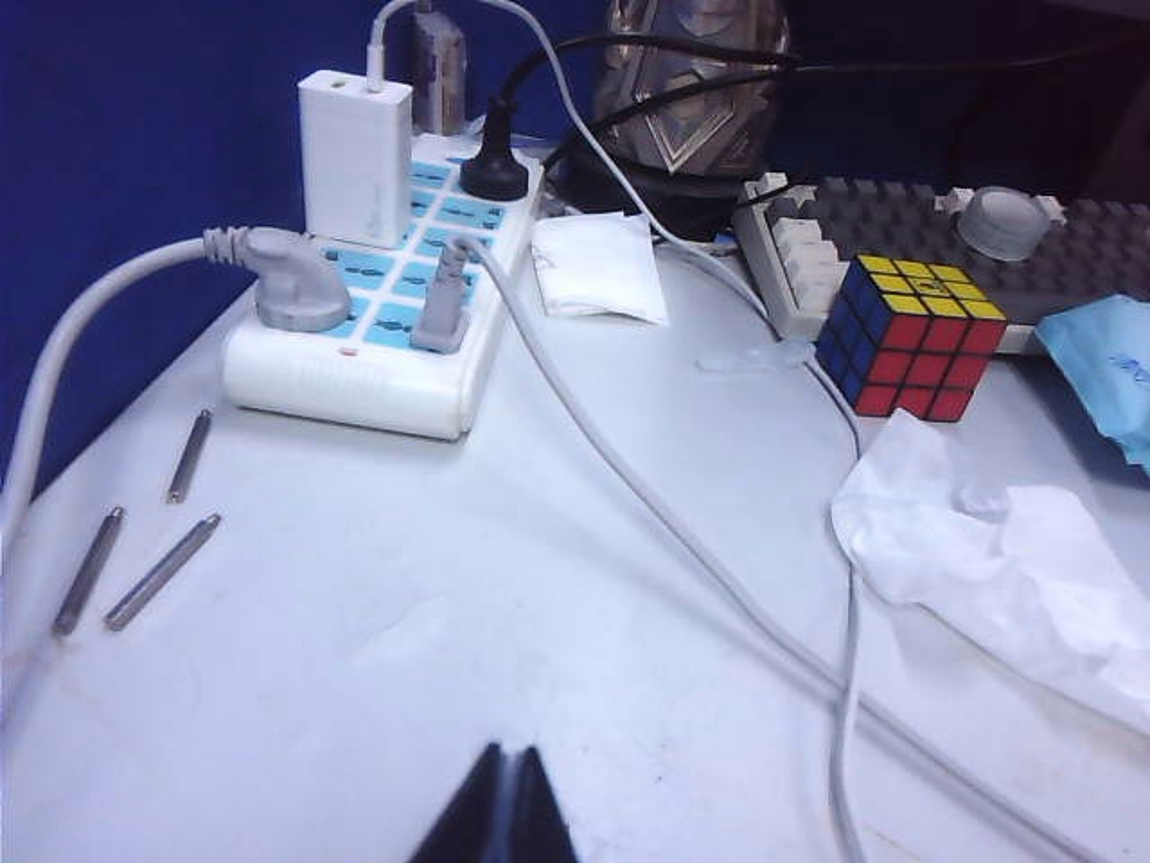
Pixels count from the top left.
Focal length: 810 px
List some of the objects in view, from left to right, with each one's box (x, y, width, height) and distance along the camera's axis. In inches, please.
- white cable: [0, 237, 207, 324]; 10.0 in
- metal rod: [52, 507, 72, 129]; 9.8 in
- metal rod: [104, 514, 117, 117]; 10.4 in
- metal rod: [167, 408, 45, 95]; 11.8 in
- gray power plug: [205, 227, 145, 106]; 12.8 in
- white power strip: [223, 135, 320, 305]; 12.7 in
- white power adapter: [298, 70, 113, 178]; 14.4 in
- gray power plug: [410, 243, 59, 111]; 13.0 in
- black power plug: [460, 99, 68, 102]; 18.2 in
- crumpled white tissue: [532, 212, 136, 112]; 19.0 in
- silver robot figure: [595, 0, 196, 178]; 20.1 in
- computer keyboard: [735, 178, 415, 176]; 18.5 in
- rubik's cube: [816, 255, 190, 166]; 14.9 in
- crumpled white tissue: [832, 410, 318, 324]; 12.8 in
- blue plastic packet: [1035, 295, 115, 180]; 16.2 in

